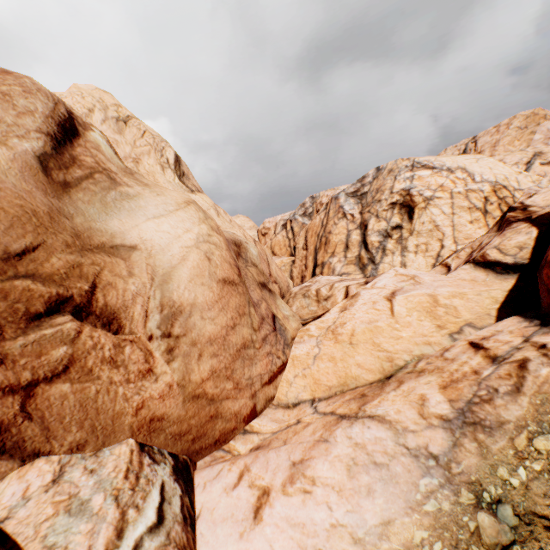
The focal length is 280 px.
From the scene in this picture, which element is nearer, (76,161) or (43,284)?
(43,284)

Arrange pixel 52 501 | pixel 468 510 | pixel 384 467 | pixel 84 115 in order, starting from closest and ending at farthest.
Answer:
pixel 52 501 < pixel 468 510 < pixel 384 467 < pixel 84 115

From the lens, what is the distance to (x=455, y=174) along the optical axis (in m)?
20.4

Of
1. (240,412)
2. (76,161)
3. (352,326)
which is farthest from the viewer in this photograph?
(352,326)

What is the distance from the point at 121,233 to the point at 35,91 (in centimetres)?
381

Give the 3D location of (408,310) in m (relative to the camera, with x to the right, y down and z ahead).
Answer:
(4.62, 1.23, 9.50)

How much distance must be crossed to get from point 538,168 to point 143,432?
43.5 metres

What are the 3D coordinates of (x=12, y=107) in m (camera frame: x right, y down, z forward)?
(-5.67, -3.61, 5.94)

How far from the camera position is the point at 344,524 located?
4945 millimetres

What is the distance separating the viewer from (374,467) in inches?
227

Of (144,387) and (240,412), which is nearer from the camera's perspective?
(144,387)

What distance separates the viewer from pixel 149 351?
19.6ft

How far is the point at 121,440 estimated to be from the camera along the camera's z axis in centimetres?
564

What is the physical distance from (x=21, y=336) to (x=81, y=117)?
6076 mm

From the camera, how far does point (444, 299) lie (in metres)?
9.38

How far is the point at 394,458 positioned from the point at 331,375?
3.45m

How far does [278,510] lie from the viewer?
5.37 m

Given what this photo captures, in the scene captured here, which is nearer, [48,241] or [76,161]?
[48,241]

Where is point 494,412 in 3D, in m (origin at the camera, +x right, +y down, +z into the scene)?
(4.16, 2.60, 5.21)

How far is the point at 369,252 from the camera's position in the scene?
72.3 ft

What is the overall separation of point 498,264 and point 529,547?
797 cm

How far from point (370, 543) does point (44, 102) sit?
449 inches

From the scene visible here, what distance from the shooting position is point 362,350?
9125mm
